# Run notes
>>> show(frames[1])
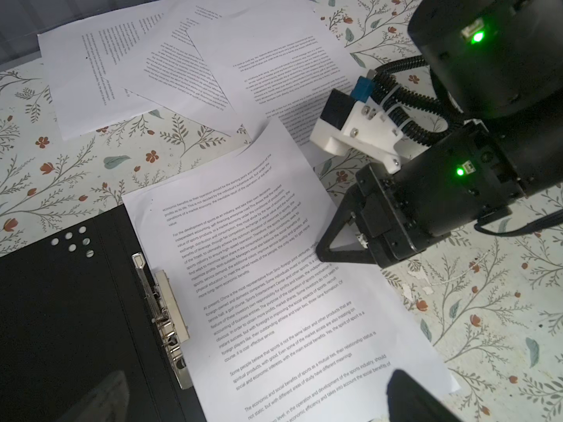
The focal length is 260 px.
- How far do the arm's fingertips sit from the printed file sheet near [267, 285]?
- About 0.191m.
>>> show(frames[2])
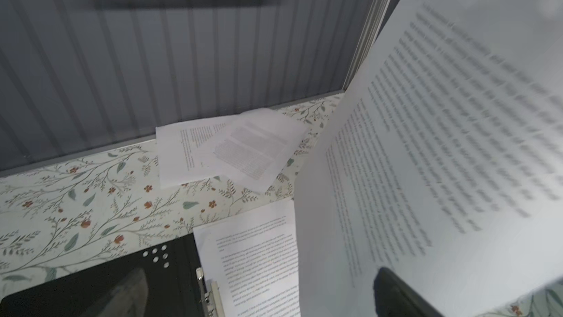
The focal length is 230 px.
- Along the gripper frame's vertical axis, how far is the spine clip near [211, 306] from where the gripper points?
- 0.263m down.
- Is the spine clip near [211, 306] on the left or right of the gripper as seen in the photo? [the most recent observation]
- Left.
